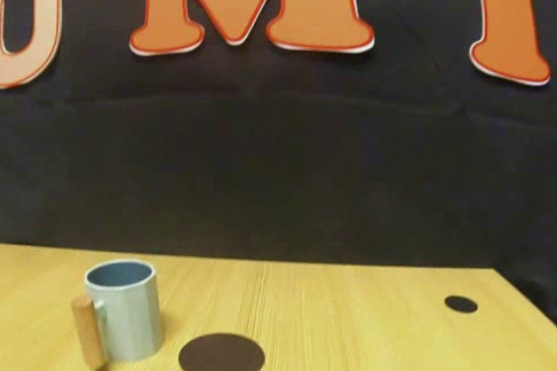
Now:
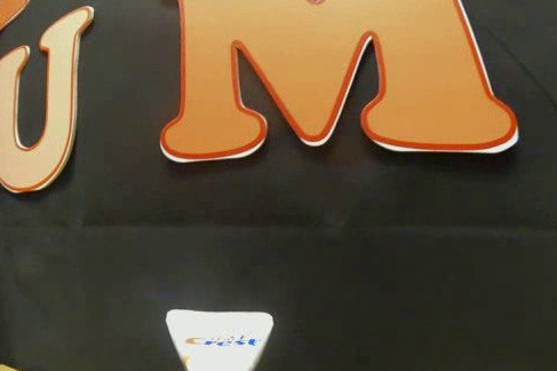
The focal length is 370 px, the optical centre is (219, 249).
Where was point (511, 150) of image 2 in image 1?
[369, 52]
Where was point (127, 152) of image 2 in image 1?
[102, 50]
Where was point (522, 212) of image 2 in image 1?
[376, 90]
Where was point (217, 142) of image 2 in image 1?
[171, 42]
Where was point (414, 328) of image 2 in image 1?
[303, 161]
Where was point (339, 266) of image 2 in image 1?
[250, 120]
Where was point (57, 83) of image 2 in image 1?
[43, 5]
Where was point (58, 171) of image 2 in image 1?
[45, 66]
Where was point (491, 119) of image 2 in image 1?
[355, 32]
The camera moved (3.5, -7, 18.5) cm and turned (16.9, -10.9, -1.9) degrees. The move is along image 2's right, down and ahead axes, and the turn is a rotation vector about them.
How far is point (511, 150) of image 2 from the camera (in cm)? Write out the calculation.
Match in image 1: (369, 52)
Lens distortion: too large to triangulate
Depth ~ 23.2 cm
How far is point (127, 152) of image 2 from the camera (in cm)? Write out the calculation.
Match in image 1: (102, 50)
Lens distortion: too large to triangulate
Depth ~ 39.5 cm
